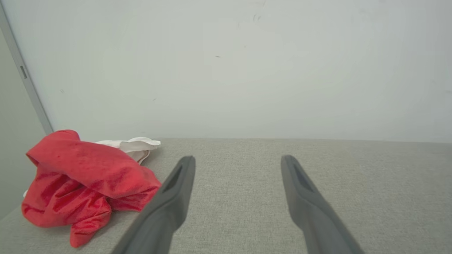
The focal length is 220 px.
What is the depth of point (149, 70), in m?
0.621
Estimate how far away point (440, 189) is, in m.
0.300
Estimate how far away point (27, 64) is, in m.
0.636
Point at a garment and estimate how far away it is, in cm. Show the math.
Position in the image: (83, 180)
Endpoints: (27, 152), (112, 211)
Size in pixels = √((112 − 27)² + (211 − 152)²) = 103 px
Physical size ≈ 11.0 cm
Depth = focal length × physical size / size in pixels = 220 × 11.0 / 103 = 23.5 cm
